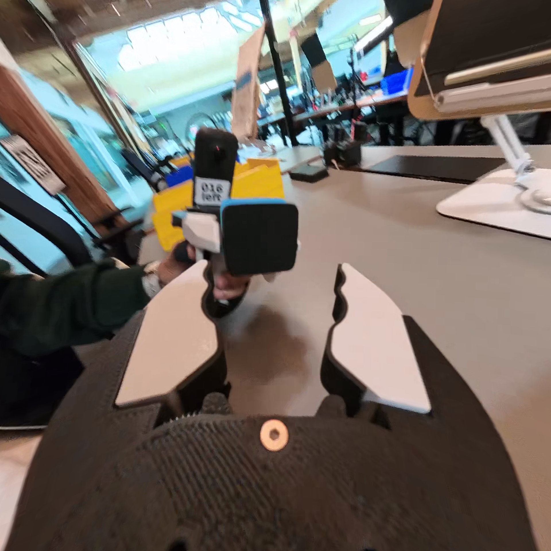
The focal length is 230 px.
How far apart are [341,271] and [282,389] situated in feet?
0.432

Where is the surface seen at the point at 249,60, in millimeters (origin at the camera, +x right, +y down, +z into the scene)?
(-122, -1010, 1084)

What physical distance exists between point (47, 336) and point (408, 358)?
0.386m

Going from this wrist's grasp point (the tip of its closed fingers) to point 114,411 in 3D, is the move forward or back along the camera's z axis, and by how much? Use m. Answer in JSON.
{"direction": "back", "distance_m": 0.088}

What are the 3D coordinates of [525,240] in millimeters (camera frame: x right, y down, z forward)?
(268, -38, 249)

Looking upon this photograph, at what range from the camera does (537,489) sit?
0.383 ft

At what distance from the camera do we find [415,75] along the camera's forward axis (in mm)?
296

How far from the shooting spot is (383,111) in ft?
5.999

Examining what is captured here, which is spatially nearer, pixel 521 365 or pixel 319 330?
pixel 521 365

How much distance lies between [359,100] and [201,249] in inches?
106.33

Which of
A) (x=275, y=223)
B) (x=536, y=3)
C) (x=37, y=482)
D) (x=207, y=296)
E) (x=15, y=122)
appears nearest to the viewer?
(x=37, y=482)

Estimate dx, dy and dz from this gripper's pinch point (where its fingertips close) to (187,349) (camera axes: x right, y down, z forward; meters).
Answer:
(-0.028, 0.031, -0.072)

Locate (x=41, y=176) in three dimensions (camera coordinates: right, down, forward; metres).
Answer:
(-1.272, -0.538, 1.258)

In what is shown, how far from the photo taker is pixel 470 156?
45.8 cm

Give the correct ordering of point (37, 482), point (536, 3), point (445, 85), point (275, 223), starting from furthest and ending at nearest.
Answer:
point (445, 85) > point (536, 3) > point (275, 223) > point (37, 482)

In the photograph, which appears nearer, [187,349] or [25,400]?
[187,349]

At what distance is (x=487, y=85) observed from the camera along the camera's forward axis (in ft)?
0.717

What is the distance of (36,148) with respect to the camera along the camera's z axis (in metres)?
1.325

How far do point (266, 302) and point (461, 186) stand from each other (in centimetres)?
37.1

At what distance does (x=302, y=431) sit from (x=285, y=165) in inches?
37.35

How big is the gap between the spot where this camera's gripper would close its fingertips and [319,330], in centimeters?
11.9

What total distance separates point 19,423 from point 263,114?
222.09 inches

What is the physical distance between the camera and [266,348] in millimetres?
239

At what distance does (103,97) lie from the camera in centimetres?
452.1

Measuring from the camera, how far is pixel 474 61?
0.229m

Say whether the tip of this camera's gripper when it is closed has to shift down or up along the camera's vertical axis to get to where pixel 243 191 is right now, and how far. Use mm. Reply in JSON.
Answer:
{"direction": "up", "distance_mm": 165}

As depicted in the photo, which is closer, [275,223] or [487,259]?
[275,223]
